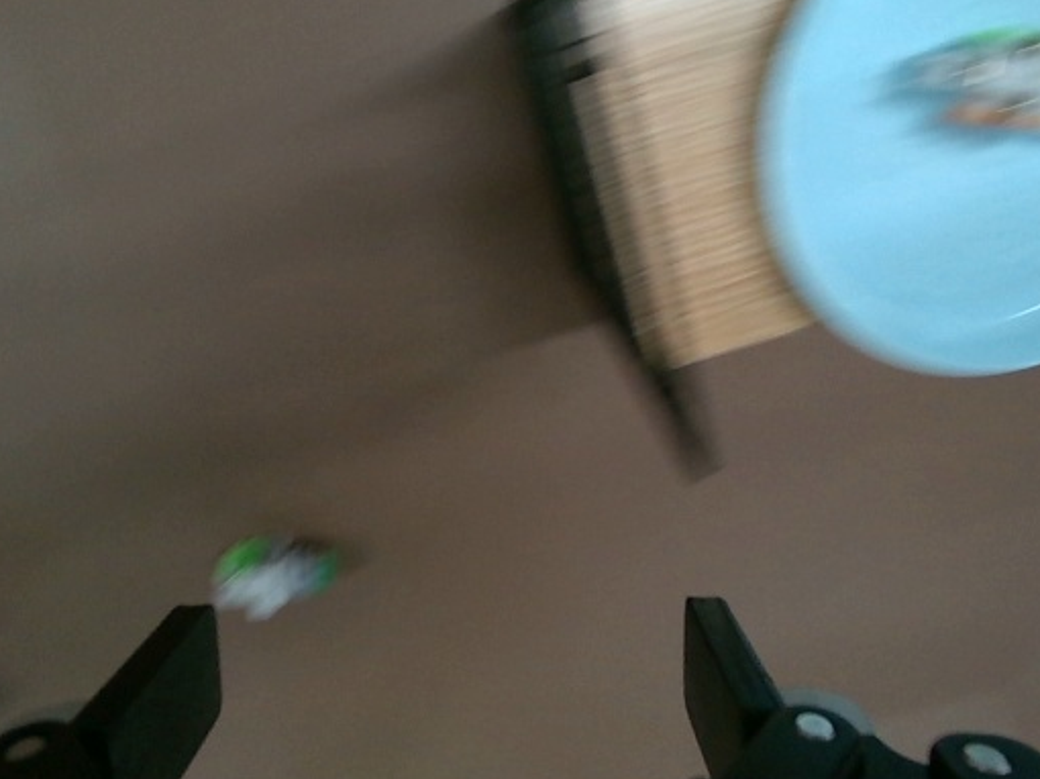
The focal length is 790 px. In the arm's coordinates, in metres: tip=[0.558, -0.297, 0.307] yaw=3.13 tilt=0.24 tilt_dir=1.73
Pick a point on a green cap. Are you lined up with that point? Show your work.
Green cap: at (239, 559)
Spot straight below the gripper: (465, 258)
Error right in the picture ~ -0.146 m
Error up in the picture ~ -0.183 m
Picture right, in the arm's axes = (cos(yaw), sin(yaw)) = (cos(3.13), sin(3.13)) = (-1.000, 0.012)
Picture up, in the arm's axes = (-sin(yaw), cos(yaw)) = (-0.012, -1.000)
Move = error right * picture right + error up * picture up = -0.146 * (-1.000, 0.012) + (-0.183) * (-0.012, -1.000) = (0.148, 0.181) m
Target = tip + move = (0.558, -0.297) + (0.148, 0.181) = (0.706, -0.116) m
Distance to move = sqrt(0.148**2 + 0.181**2) = 0.234 m
Lined up (within 0.02 m)? 0.234 >= 0.02, so no
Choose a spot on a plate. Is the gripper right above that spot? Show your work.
Plate: at (949, 231)
Spot straight below the gripper: (465, 258)
Error right in the picture ~ 0.184 m
Error up in the picture ~ 0.046 m
Picture right, in the arm's axes = (cos(yaw), sin(yaw)) = (cos(3.13), sin(3.13)) = (-1.000, 0.012)
Picture up, in the arm's axes = (-sin(yaw), cos(yaw)) = (-0.012, -1.000)
Move = error right * picture right + error up * picture up = 0.184 * (-1.000, 0.012) + 0.046 * (-0.012, -1.000) = (-0.185, -0.044) m
Target = tip + move = (0.558, -0.297) + (-0.185, -0.044) = (0.373, -0.341) m
Distance to move = sqrt((-0.185)**2 + (-0.044)**2) = 0.190 m
Lined up (within 0.02 m)? 0.190 >= 0.02, so no
